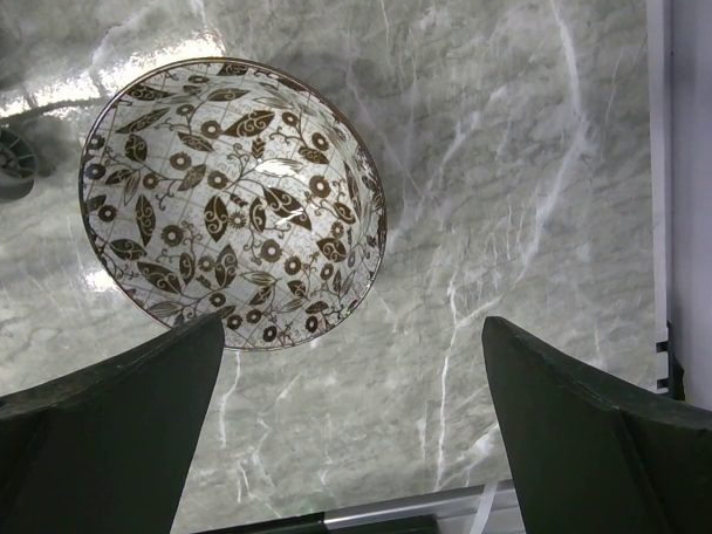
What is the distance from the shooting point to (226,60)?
0.501ft

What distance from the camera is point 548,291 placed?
0.809ft

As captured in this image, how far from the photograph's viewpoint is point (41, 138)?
225mm

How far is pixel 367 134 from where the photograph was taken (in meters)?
0.216

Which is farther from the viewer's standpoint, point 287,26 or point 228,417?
point 228,417

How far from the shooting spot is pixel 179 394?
0.387 ft

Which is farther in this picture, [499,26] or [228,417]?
[228,417]

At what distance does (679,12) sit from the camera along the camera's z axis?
21.4 centimetres

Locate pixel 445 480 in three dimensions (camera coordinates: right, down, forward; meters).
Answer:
(0.062, 0.147, 0.313)

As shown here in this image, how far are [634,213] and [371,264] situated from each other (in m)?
0.142

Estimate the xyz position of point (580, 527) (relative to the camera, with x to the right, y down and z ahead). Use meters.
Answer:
(0.040, 0.046, 0.080)

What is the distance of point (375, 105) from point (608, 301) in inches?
6.44

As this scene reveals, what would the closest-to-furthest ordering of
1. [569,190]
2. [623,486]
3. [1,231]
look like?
1. [623,486]
2. [569,190]
3. [1,231]

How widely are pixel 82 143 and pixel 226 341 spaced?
0.401 feet

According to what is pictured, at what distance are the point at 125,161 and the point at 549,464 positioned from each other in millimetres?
181

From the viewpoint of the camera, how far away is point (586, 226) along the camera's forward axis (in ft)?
0.756

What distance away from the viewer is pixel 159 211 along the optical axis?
8.26 inches

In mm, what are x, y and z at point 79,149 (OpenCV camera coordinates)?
(-135, -58, 226)

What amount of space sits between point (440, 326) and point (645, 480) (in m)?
0.199

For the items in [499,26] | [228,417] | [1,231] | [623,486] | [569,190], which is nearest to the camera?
[623,486]

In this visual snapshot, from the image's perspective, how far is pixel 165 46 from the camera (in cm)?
20.4

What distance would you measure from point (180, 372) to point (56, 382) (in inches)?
1.24

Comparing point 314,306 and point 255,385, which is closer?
point 314,306
